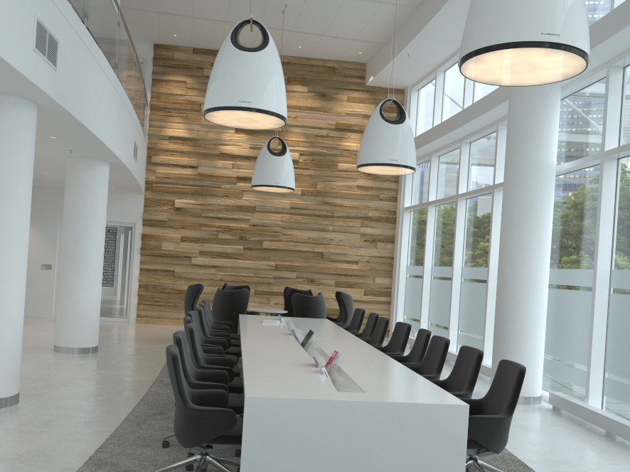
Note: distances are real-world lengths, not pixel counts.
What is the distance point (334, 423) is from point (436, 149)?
10321 millimetres

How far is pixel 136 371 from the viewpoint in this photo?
865cm

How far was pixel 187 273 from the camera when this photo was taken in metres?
15.1

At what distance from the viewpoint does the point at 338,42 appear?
14.4 meters

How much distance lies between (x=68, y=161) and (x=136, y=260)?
210 inches

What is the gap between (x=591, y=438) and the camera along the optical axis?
255 inches

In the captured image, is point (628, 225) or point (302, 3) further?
point (302, 3)

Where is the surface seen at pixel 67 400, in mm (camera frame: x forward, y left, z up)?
(6669, 2652, -1766)

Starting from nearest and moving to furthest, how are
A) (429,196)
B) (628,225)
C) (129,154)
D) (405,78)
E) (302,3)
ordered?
(628,225), (129,154), (302,3), (429,196), (405,78)

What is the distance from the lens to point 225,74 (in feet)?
20.8

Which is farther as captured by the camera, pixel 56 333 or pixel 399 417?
pixel 56 333

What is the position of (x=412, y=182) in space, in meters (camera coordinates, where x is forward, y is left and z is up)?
(15.38, -2.37, 1.29)

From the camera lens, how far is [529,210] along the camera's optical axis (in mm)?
8225

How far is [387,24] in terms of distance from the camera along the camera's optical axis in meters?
13.2

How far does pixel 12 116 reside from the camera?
246 inches

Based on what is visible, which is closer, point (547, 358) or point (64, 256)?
point (547, 358)

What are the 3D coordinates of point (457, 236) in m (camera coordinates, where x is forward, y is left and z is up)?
(12.25, -2.76, -0.01)

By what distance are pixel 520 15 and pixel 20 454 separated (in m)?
4.80

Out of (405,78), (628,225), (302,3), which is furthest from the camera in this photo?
(405,78)

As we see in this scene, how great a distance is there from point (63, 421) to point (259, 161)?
24.1 ft

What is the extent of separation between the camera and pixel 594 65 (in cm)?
785

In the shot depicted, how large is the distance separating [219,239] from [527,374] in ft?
29.2

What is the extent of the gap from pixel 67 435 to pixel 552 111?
6.88 meters
